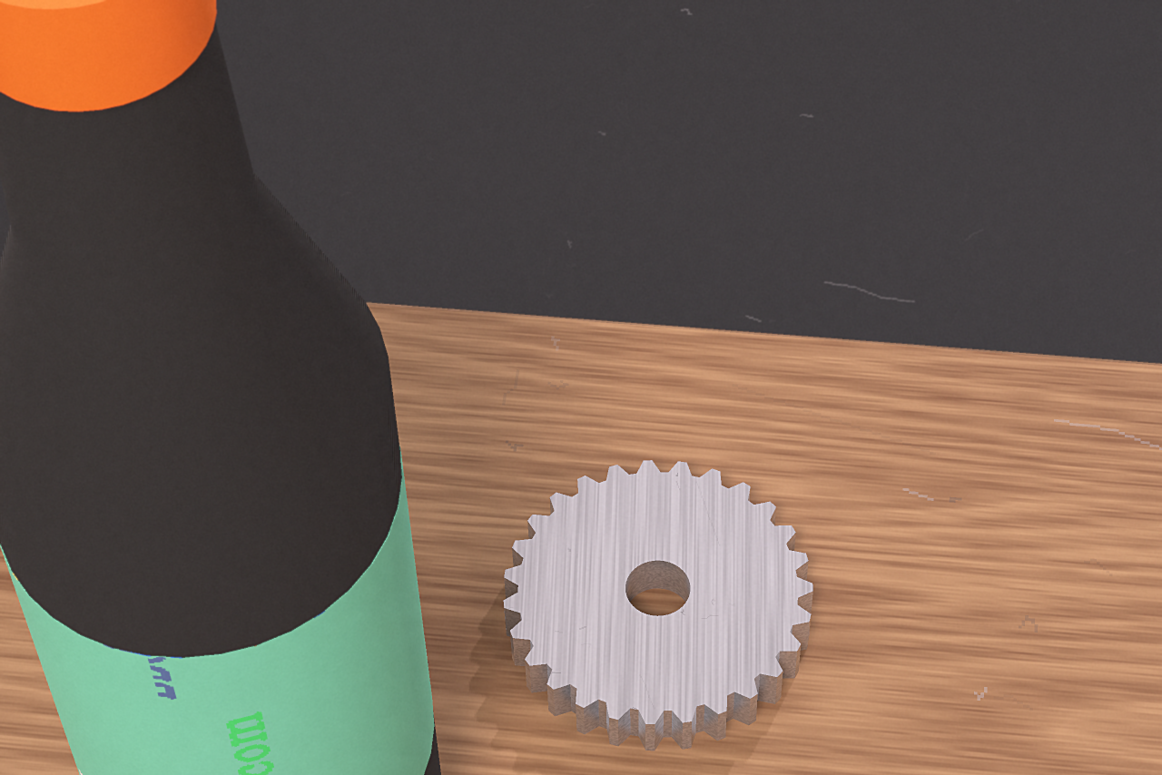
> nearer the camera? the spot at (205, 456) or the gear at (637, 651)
the spot at (205, 456)
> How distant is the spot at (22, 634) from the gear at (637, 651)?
118 mm
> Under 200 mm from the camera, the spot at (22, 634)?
no
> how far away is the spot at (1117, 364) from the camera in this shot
565 mm
